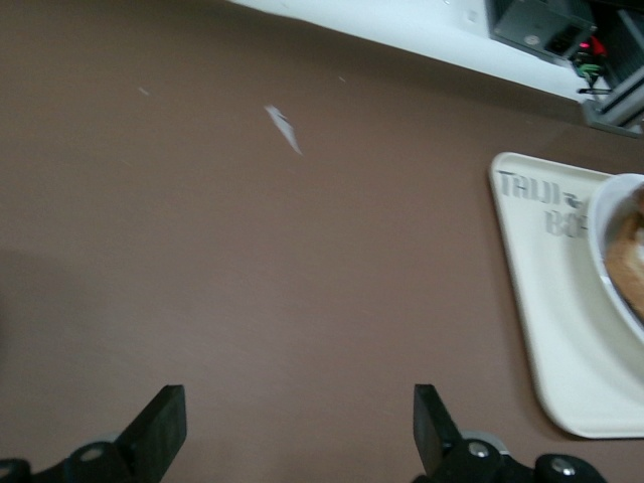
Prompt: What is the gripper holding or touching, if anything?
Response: Nothing; its jaws are empty.

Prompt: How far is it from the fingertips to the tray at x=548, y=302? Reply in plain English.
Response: The tray at x=548, y=302 lies roughly 0.270 meters from the fingertips.

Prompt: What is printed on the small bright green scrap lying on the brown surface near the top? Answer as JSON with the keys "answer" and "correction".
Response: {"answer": null, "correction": "The small scrap on the brown surface is whitish, not bright green, and no print on it can be read."}

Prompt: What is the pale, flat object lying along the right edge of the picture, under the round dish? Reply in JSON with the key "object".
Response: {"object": "tray"}

